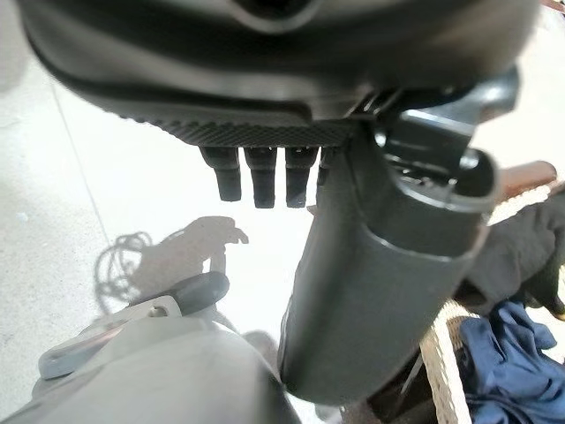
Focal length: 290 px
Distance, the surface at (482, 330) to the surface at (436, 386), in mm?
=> 81 millimeters.
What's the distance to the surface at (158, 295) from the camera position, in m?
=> 0.548 meters.
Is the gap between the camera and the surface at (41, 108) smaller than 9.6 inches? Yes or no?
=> No.
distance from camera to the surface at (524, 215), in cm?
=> 30.4 centimeters.
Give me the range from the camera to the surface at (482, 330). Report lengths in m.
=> 0.314 meters.
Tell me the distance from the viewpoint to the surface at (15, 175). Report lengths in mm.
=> 536 millimeters.
